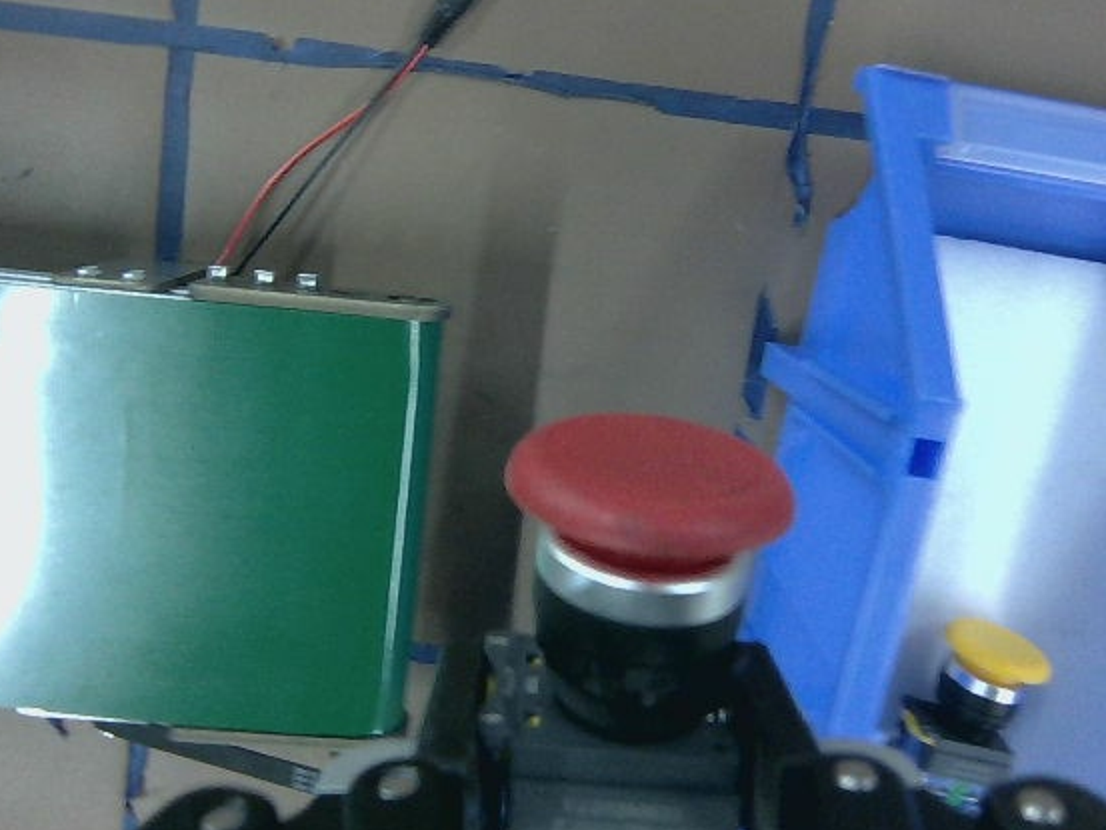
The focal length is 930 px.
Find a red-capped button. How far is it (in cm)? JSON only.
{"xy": [661, 497], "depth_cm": 12.8}
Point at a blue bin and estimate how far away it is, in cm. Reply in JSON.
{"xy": [995, 167], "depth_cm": 29.7}
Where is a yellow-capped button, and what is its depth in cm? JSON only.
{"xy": [995, 653], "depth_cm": 34.7}
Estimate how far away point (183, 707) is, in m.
0.324
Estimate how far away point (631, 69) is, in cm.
35.5
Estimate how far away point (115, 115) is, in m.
0.354
